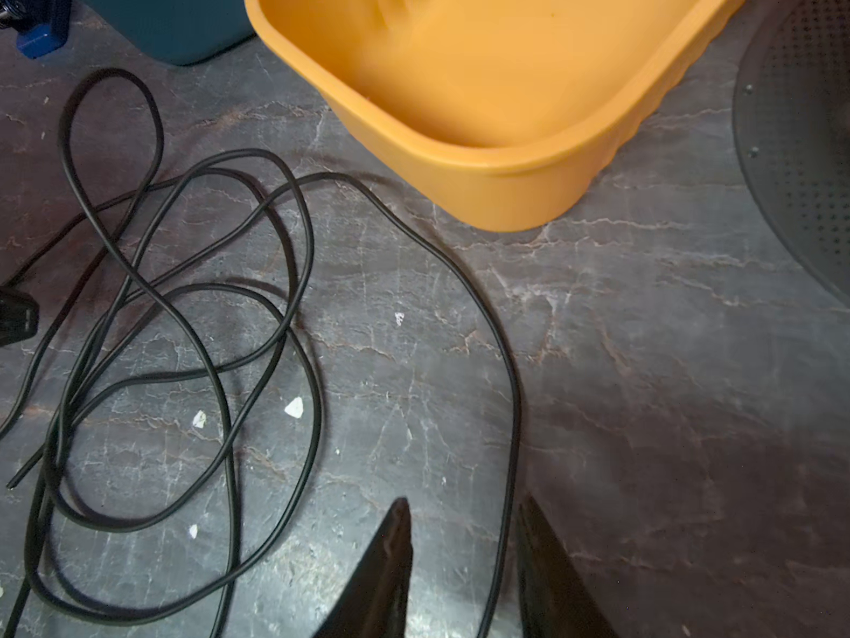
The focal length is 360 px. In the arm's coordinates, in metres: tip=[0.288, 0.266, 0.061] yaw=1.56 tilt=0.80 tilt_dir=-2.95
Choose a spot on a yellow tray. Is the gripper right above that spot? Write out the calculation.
Yellow tray: at (498, 97)
Where the gripper would land: (480, 494)
Gap right in the image ≈ 0.015 m
Gap up in the image ≈ 0.171 m
Image right, in the arm's axes = (cos(yaw), sin(yaw)) = (cos(1.56), sin(1.56)) = (0.011, 1.000)
Image up, in the arm's axes = (-sin(yaw), cos(yaw)) = (-1.000, 0.011)
Move = gap right × image right + gap up × image up = 0.015 × (0.011, 1.000) + 0.171 × (-1.000, 0.011) = (-0.171, 0.017) m
Goal = tip + move = (0.288, 0.266) + (-0.171, 0.017) = (0.117, 0.283) m
Length of the move = √((-0.171)² + 0.017²) = 0.172 m
Lined up (within 0.02 m)? 0.172 ≥ 0.02, so no
